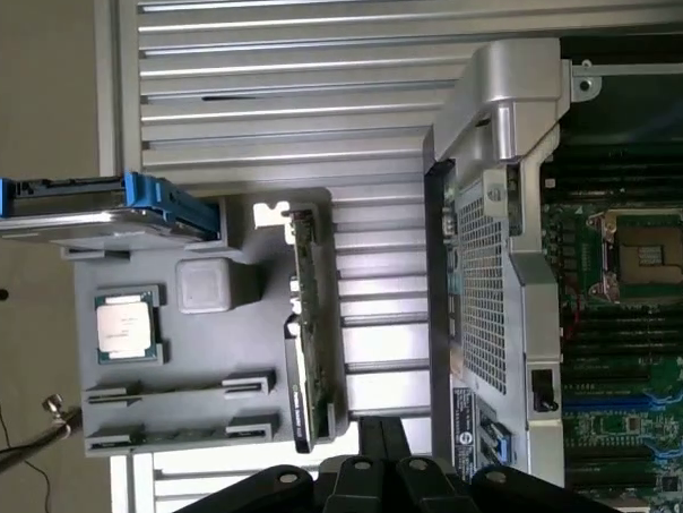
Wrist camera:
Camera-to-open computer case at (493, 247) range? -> 246mm
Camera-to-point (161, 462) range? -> 371mm
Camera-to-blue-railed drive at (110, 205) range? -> 224mm
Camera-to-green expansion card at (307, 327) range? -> 296mm
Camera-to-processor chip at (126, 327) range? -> 353mm
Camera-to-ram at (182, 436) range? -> 354mm
